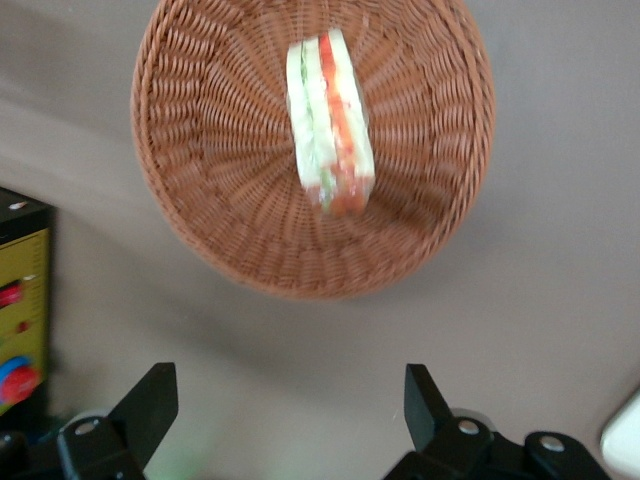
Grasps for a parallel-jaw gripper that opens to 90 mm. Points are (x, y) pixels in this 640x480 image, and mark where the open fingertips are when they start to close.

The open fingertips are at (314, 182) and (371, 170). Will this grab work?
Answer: No

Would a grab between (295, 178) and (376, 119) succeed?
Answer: Yes

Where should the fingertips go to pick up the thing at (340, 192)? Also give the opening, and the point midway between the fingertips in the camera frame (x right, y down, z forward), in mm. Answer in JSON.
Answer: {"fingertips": [[281, 159], [388, 125]], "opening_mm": 79, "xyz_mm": [7, -72, 271]}

